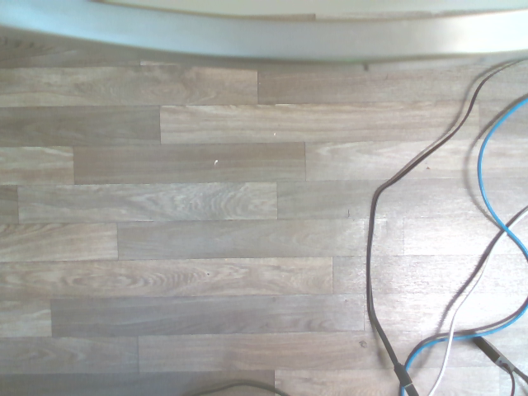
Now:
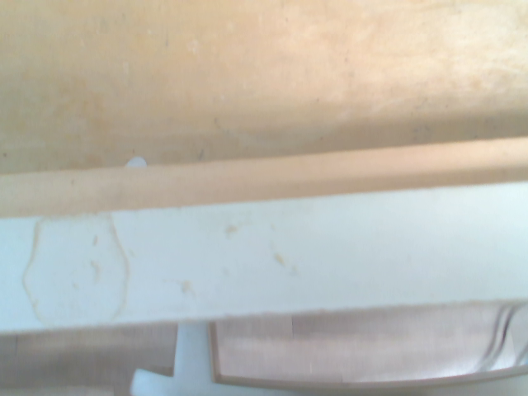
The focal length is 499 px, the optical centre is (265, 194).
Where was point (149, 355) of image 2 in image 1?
[109, 119]
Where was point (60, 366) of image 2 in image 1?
[15, 128]
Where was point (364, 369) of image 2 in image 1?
[327, 139]
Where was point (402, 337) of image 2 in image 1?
[368, 109]
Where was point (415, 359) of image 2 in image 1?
[379, 130]
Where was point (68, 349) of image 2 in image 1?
[22, 110]
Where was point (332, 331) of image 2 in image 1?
[298, 101]
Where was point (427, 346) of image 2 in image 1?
[392, 118]
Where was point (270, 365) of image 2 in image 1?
[233, 134]
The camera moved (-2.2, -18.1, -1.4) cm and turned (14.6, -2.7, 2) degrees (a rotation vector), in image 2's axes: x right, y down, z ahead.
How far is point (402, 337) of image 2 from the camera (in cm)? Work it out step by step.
Same point in image 1: (368, 109)
Lens distortion: small
Without the rotation = (368, 109) rotated by (-14.6, 2.7, -2) degrees = (391, 233)
Disparity in y = 233 - 337 = -104 px
Pixels from centre = 233 - 194 = 39 px
Depth = (focal length * move down - pixels from centre * move ahead) / disparity = (499 * (-18.1) - 39 * (-1.4)) / (-104) = (-9031.9 - (-54.6)) / (-104) = -8977.3 / (-104) = 86.3 cm
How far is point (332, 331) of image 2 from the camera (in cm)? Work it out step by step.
Same point in image 1: (298, 101)
Lens distortion: small
Without the rotation = (298, 101) rotated by (-14.6, 2.7, -2) degrees = (320, 228)
Disparity in y = 228 - 331 = -103 px
Pixels from centre = 228 - 194 = 34 px
Depth = (focal length * move down - pixels from centre * move ahead) / disparity = (499 * (-18.1) - 34 * (-1.4)) / (-103) = (-9031.9 - (-47.6)) / (-103) = -8984.3 / (-103) = 87.2 cm
